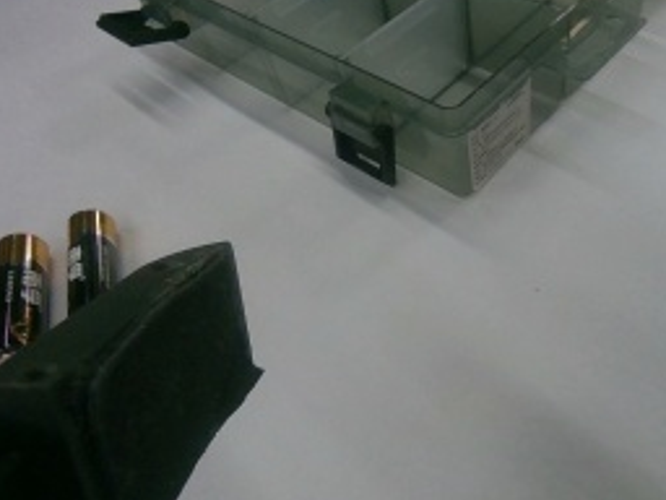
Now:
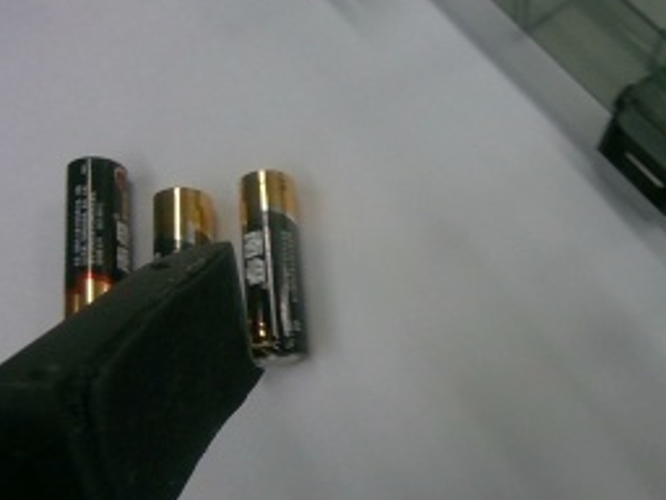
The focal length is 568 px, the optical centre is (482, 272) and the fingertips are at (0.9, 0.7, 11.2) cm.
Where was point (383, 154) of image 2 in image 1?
[186, 195]
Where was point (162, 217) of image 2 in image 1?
[2, 253]
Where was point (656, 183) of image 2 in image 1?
[376, 166]
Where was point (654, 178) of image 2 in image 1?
[373, 162]
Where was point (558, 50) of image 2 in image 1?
[312, 111]
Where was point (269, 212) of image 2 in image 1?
[89, 233]
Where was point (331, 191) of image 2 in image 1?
[144, 225]
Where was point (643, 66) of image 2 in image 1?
[333, 82]
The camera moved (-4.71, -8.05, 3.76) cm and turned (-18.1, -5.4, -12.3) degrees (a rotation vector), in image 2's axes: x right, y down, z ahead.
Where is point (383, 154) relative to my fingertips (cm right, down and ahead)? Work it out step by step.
In image 1: (186, 195)
Lens distortion: small
Without the rotation = (186, 195) rotated by (18.1, 5.4, 12.3) degrees = (266, -57)
Disparity in y = -57 - 154 = -211 px
Pixels from centre = -57 - 272 = -329 px
Depth = (focal length * move down - pixels from centre * move ahead) / disparity = (568 * (-8.05) - (-329) * 3.76) / (-211) = (-4572.4 - (-1237.04)) / (-211) = -3335.36 / (-211) = 15.8 cm
Right of the camera = (x - centre x) * depth / focal length = (383 - 482) * 15.8 / 568 = -2.8 cm
Down from the camera = (y - centre y) * depth / focal length = (154 - 272) * 15.8 / 568 = -3.3 cm
From the fingertips = (right, down, depth) - fingertips = (-2.8, -3.3, 15.8) - (0.9, 0.7, 11.2) = (-3.7, -4.0, 4.6) cm
Would the fingertips close on that exact spot? no
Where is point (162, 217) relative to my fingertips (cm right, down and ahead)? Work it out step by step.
In image 1: (2, 253)
Lens distortion: small
Without the rotation = (2, 253) rotated by (18.1, 5.4, 12.3) degrees = (84, -27)
Disparity in y = -27 - 217 = -244 px
Pixels from centre = -27 - 272 = -299 px
Depth = (focal length * move down - pixels from centre * move ahead) / disparity = (568 * (-8.05) - (-299) * 3.76) / (-244) = (-4572.4 - (-1124.24)) / (-244) = -3448.16 / (-244) = 14.1 cm
Right of the camera = (x - centre x) * depth / focal length = (162 - 482) * 14.1 / 568 = -7.9 cm
Down from the camera = (y - centre y) * depth / focal length = (217 - 272) * 14.1 / 568 = -1.4 cm
From the fingertips = (right, down, depth) - fingertips = (-7.9, -1.4, 14.1) - (0.9, 0.7, 11.2) = (-8.8, -2.1, 2.9) cm
Would the fingertips close on that exact spot? no
